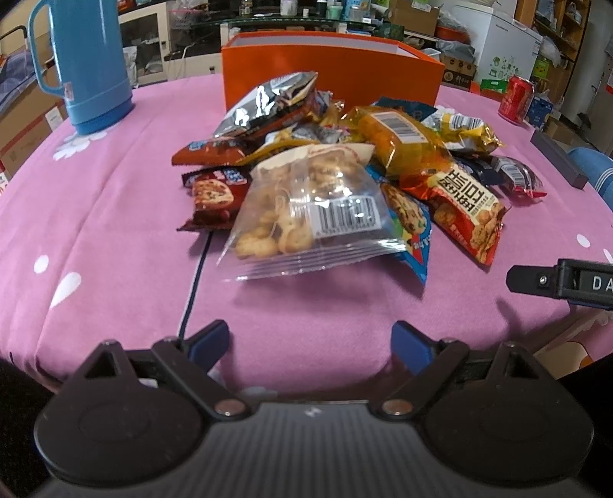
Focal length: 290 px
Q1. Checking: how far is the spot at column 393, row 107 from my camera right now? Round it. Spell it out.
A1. ten inches

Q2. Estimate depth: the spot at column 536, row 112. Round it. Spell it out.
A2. sixty-one inches

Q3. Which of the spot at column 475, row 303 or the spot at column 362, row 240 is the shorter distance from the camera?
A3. the spot at column 362, row 240

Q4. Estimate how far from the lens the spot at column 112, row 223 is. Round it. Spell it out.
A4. eight inches

